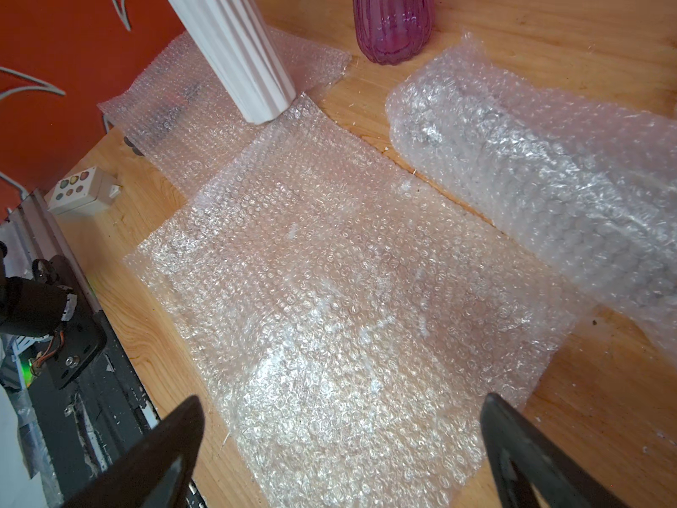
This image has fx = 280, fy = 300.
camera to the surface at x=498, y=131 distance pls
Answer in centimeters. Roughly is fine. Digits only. 20
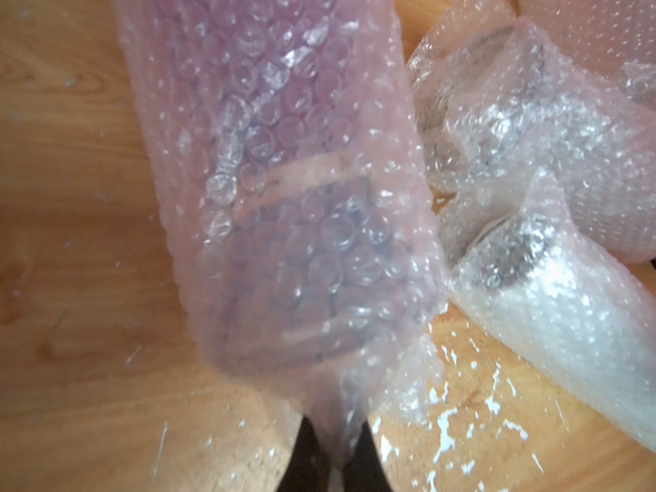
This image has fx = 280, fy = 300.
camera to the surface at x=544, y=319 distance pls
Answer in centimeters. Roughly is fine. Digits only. 16
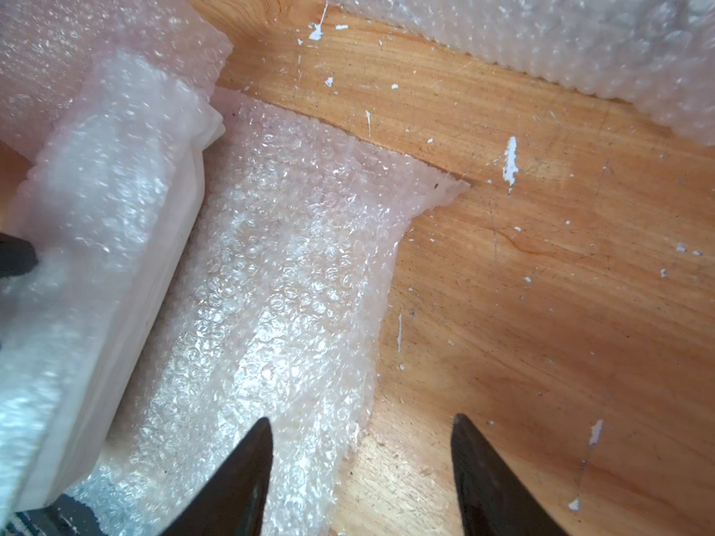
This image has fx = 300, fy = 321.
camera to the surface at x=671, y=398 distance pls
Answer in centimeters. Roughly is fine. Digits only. 14
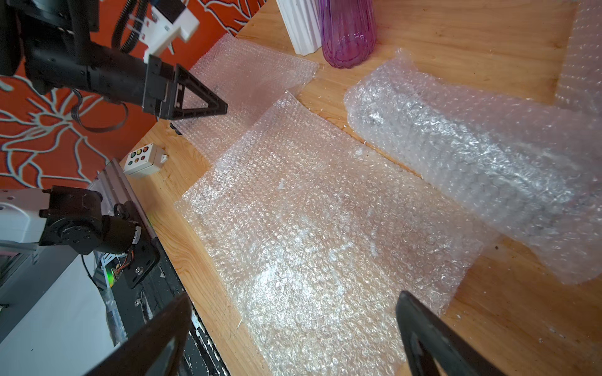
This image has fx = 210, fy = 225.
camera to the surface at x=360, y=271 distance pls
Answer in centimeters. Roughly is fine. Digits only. 27
